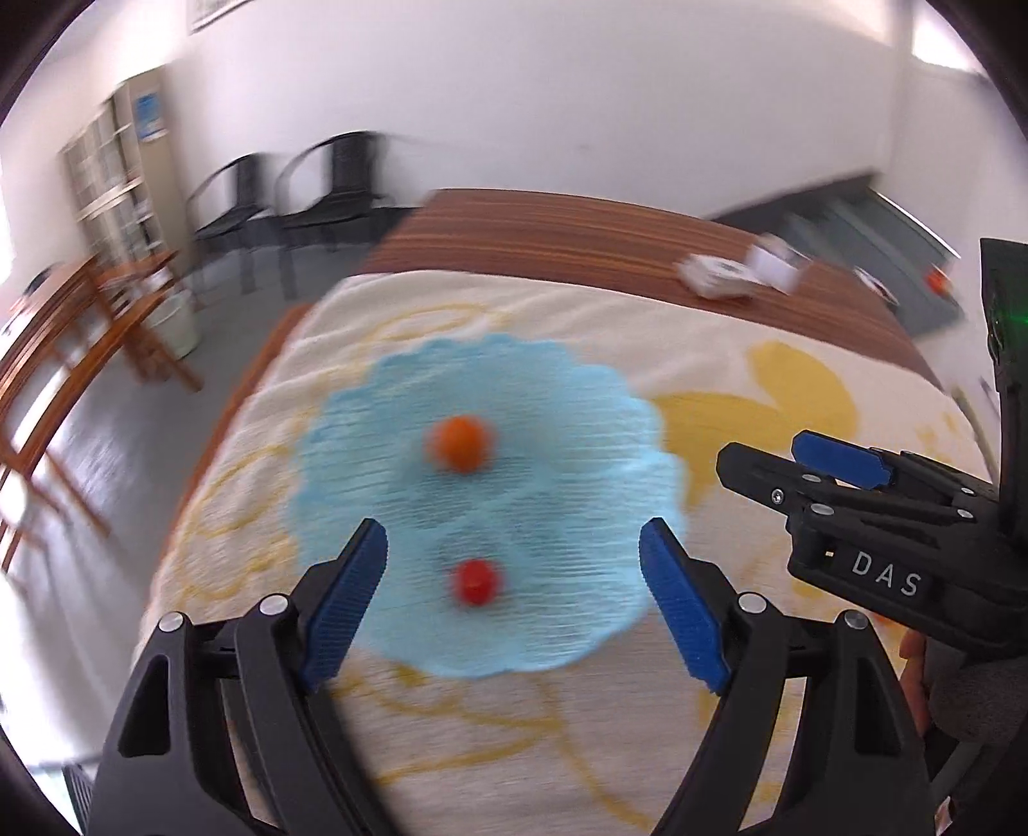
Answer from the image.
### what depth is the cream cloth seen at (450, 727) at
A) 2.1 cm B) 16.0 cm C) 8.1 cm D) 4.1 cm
B)

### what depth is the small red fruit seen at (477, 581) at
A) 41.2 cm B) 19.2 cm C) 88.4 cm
B)

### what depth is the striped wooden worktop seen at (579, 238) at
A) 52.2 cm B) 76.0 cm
A)

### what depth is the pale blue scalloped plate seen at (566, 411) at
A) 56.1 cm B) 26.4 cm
B)

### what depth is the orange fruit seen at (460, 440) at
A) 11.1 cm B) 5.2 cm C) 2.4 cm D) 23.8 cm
D)

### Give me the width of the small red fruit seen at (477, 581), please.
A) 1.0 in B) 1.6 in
A)

